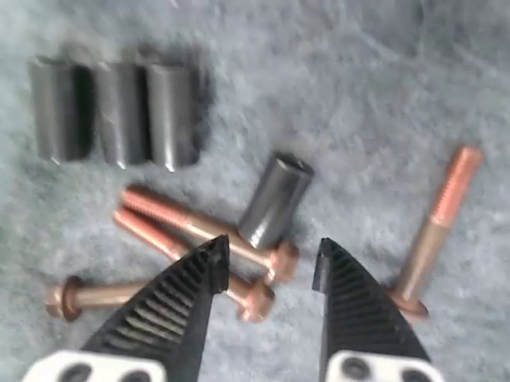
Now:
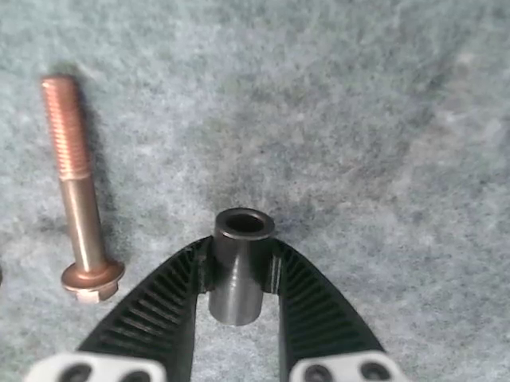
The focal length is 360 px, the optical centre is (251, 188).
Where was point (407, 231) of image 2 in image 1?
out of view
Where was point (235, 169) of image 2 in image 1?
out of view
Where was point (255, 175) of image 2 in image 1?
out of view
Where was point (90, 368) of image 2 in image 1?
on the gripper
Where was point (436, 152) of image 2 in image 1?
out of view
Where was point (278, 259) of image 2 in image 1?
on the gripper
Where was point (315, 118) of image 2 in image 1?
out of view
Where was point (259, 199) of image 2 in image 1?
out of view
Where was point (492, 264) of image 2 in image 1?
out of view
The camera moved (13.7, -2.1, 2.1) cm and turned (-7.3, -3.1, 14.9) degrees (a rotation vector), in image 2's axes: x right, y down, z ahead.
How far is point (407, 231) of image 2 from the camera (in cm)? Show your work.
In image 1: out of view, so can't triangulate
Depth by eye ≈ 12.9 cm
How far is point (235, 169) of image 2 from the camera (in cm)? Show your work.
In image 1: out of view, so can't triangulate
Depth by eye ≈ 12.1 cm
